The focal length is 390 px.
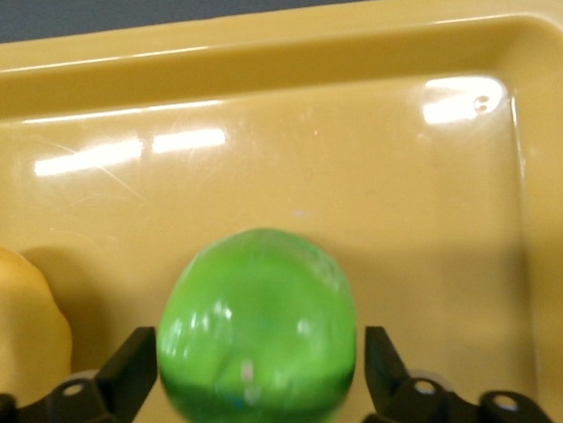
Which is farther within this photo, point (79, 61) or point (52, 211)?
point (52, 211)

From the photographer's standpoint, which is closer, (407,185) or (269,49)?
(269,49)

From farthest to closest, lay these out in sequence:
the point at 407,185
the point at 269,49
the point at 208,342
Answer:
the point at 407,185
the point at 269,49
the point at 208,342

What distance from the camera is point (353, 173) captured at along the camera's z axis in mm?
183

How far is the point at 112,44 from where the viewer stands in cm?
16.0

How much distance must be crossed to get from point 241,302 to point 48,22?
17.6cm

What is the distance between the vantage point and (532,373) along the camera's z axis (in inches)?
7.08

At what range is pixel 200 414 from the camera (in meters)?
0.121

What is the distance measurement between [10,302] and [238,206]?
9.8 centimetres

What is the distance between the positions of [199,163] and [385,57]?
99 mm

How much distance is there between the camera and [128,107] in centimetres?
18.7

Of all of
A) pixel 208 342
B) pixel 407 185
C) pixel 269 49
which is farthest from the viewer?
pixel 407 185

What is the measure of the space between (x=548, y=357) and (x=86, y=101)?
246 millimetres

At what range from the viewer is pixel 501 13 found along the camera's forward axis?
153mm

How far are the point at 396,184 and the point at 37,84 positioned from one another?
6.74 inches

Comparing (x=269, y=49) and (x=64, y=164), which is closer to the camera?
(x=269, y=49)

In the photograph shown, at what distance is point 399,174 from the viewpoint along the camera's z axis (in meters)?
0.182

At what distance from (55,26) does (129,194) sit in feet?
0.306

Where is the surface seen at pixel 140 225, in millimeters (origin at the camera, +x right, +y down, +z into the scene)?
(-69, 7, 188)

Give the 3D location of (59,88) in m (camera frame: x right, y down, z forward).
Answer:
(-0.102, -0.057, 0.174)

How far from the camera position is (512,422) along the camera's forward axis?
9.2 centimetres

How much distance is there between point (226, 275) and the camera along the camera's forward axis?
0.124 m

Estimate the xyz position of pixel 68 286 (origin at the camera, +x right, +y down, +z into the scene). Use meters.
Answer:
(-0.106, 0.037, 0.190)
